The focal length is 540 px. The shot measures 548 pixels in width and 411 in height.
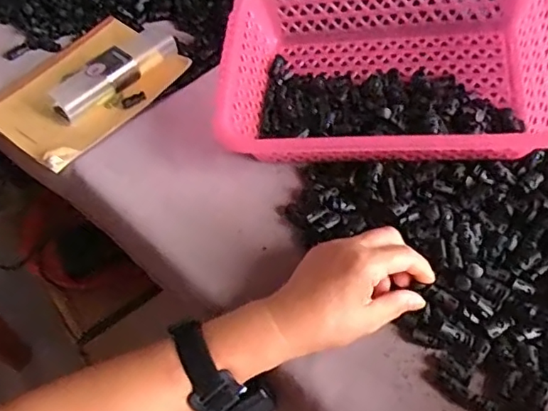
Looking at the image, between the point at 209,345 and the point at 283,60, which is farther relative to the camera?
the point at 283,60

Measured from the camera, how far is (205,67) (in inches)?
25.48

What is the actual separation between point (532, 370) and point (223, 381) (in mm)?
237

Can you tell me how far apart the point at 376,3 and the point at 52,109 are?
14.54 inches

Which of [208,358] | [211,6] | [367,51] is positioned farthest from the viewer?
[211,6]

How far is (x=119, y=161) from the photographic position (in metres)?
0.556

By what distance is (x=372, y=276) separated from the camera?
41.0 centimetres

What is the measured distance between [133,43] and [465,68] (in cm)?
36.8

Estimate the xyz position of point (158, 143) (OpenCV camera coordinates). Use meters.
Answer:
(-0.122, -0.065, 0.571)

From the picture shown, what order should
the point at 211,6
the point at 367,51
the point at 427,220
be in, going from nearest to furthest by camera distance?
1. the point at 427,220
2. the point at 367,51
3. the point at 211,6

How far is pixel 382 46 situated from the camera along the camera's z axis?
1.945 feet

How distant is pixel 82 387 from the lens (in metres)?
0.376

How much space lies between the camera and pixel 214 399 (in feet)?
1.328

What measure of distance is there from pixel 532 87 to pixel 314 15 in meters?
0.233

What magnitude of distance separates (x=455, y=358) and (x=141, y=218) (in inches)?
11.74

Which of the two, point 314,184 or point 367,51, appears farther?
point 367,51

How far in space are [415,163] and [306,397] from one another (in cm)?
23.6

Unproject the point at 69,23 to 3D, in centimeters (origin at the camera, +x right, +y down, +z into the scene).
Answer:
(-27.0, -24.0, 70.7)

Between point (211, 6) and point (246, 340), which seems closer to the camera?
point (246, 340)

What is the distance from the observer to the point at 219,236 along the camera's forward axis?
50.5cm

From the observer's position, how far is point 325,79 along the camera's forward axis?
1.915 feet

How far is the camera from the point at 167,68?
633mm

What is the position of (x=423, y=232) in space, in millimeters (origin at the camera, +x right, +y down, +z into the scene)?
(131, 24, 478)
